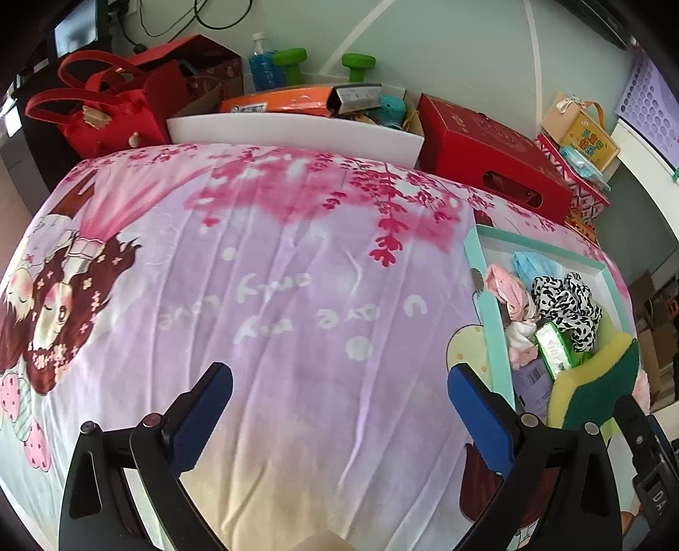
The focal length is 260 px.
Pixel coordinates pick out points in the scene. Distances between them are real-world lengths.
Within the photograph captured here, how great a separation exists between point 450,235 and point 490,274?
0.301 feet

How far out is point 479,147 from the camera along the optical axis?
34.0cm

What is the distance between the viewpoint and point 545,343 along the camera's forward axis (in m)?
0.16

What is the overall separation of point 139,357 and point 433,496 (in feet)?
0.78

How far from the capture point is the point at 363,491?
133 millimetres

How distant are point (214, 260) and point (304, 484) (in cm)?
18.8

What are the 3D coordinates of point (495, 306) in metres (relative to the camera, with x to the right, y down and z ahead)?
(0.129, 0.012, 0.187)

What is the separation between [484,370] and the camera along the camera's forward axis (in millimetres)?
187

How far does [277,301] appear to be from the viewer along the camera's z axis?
19.7 centimetres

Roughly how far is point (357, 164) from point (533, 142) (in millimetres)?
605

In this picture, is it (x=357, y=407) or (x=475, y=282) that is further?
(x=475, y=282)

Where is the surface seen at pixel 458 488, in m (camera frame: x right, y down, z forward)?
(0.087, 0.143, 0.134)

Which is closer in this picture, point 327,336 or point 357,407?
point 357,407

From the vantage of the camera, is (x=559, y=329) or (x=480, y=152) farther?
(x=480, y=152)

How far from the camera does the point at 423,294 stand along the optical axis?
218 millimetres

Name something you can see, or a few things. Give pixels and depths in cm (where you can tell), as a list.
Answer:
- teal-rimmed white box (495, 335): 18.5 cm
- red bag (98, 110)
- black-and-white scrunchie (565, 301)
- pink cartoon blanket (272, 297): 19.8 cm
- white foam board (297, 132): 31.6 cm

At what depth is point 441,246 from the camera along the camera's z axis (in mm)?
250

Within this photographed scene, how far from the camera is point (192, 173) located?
0.871 feet
